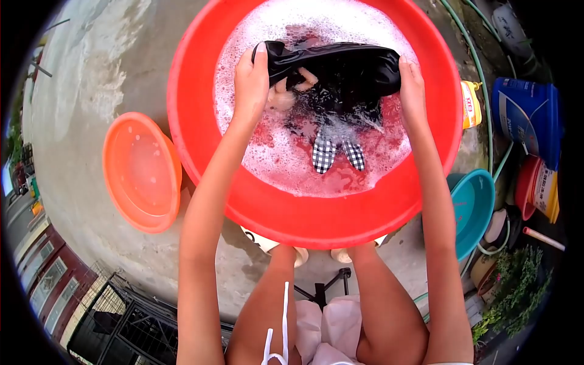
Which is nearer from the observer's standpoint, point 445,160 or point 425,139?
point 425,139

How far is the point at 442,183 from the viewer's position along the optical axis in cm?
21.8

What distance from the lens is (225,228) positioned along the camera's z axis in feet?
1.82

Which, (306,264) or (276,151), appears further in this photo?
(306,264)

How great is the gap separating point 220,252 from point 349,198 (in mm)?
470

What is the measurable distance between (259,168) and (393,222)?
31.5cm

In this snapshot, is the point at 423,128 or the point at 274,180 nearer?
the point at 423,128

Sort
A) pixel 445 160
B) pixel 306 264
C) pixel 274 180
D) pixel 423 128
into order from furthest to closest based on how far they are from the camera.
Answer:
1. pixel 306 264
2. pixel 274 180
3. pixel 445 160
4. pixel 423 128

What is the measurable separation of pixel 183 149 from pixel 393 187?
44.6cm

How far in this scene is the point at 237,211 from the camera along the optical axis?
33.6 cm

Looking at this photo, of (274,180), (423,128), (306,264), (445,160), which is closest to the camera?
(423,128)

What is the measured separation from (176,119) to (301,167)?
0.28m

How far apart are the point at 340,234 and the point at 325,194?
0.12m

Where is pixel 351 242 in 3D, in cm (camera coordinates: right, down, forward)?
(12.3, 12.0, 33.6)

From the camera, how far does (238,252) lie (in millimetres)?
589

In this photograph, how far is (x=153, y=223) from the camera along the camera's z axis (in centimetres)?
46.4

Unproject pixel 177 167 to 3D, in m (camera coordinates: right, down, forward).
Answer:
(-0.262, -0.031, 0.386)

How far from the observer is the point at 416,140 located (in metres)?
0.23

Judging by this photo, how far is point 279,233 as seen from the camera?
1.113 ft

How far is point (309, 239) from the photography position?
1.119ft

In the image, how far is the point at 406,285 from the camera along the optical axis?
61.7 centimetres

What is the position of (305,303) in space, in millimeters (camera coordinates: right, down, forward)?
(39, 280, 357)

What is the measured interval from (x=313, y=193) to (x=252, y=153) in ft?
0.57
